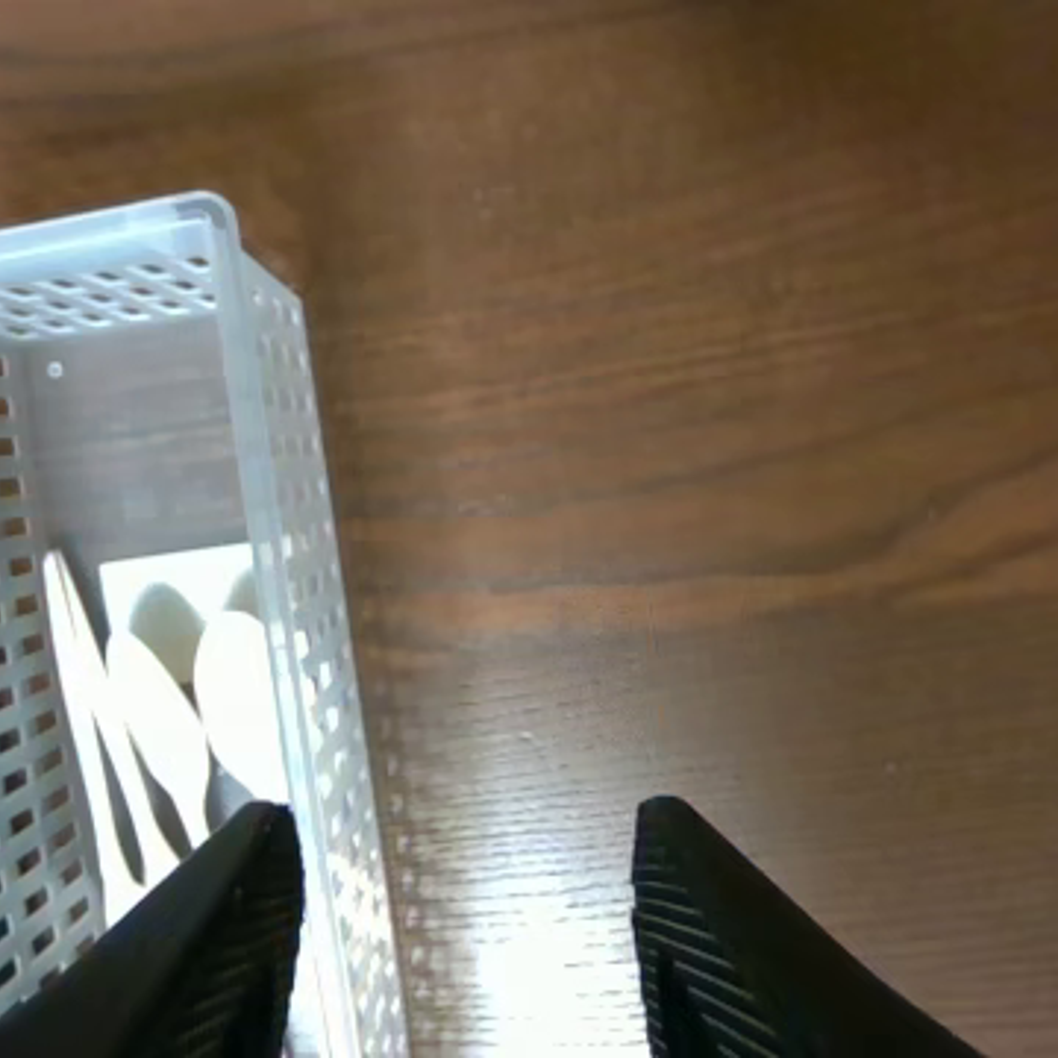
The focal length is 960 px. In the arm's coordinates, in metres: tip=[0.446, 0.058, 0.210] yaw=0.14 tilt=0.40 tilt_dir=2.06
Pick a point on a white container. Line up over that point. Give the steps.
White container: at (57, 383)
Where the gripper would land: (548, 594)
Offset right in the image ≈ -0.169 m
Offset up in the image ≈ 0.069 m
Image right, in the arm's axes = (cos(yaw), sin(yaw)) = (cos(0.14), sin(0.14)) = (0.990, 0.140)
Image up, in the arm's axes = (-sin(yaw), cos(yaw)) = (-0.140, 0.990)
Move = offset right × image right + offset up × image up = -0.169 × (0.990, 0.140) + 0.069 × (-0.140, 0.990) = (-0.177, 0.045) m
New position = tip + move = (0.446, 0.058) + (-0.177, 0.045) = (0.269, 0.103) m
Length of the move = √((-0.177)² + 0.045²) = 0.183 m
Lined up already (within 0.02 m)? 0.183 ≥ 0.02, so no
